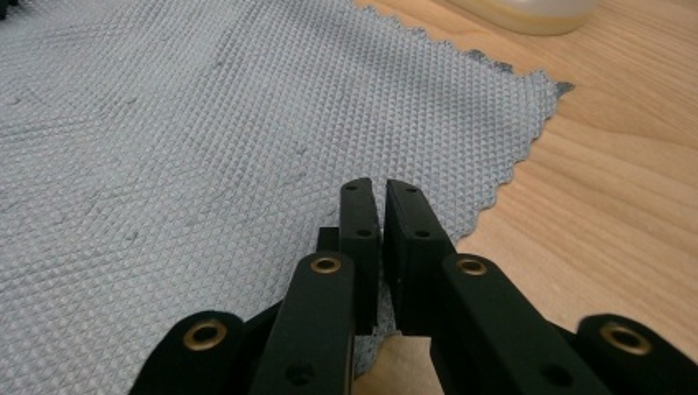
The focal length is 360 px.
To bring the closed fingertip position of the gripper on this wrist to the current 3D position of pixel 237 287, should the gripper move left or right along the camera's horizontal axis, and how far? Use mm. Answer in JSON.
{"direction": "left", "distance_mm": 37}

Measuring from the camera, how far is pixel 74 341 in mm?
94

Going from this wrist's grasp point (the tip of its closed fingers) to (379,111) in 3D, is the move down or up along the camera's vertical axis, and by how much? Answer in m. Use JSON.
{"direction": "up", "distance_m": 0.042}

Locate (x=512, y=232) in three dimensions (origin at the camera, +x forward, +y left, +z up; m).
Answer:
(0.115, -0.053, -0.011)

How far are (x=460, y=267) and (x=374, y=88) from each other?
9.7 cm

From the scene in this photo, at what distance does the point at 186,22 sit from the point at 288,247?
0.421 ft

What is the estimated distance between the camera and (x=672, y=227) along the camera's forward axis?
11.9 cm

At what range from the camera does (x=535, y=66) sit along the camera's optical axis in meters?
0.157

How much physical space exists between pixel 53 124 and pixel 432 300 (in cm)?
14.4

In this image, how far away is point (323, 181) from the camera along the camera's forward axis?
0.355 ft

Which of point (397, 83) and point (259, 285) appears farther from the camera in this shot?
point (397, 83)

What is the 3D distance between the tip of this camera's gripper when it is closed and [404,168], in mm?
24

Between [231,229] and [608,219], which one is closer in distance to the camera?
[231,229]

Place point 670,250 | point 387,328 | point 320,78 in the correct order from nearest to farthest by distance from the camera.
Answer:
point 387,328 → point 670,250 → point 320,78

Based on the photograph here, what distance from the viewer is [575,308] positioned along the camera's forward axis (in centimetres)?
10.3

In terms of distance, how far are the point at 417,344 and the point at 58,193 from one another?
12.2cm

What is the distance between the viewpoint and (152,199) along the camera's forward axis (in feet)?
0.333

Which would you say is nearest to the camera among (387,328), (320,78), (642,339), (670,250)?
(642,339)

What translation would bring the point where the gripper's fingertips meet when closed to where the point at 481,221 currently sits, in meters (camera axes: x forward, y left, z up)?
(0.004, -0.035, 0.001)

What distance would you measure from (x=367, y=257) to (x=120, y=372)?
6.9 centimetres

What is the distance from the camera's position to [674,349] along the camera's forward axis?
0.053m

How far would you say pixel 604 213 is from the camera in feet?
0.395

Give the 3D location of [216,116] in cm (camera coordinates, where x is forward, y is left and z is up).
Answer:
(13.4, 4.9, 3.1)

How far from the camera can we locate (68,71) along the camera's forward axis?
143mm

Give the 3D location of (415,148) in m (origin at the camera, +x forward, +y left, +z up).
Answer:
(0.131, -0.025, 0.018)

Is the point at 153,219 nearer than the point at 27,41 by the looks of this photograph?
Yes

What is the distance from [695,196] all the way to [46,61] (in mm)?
252
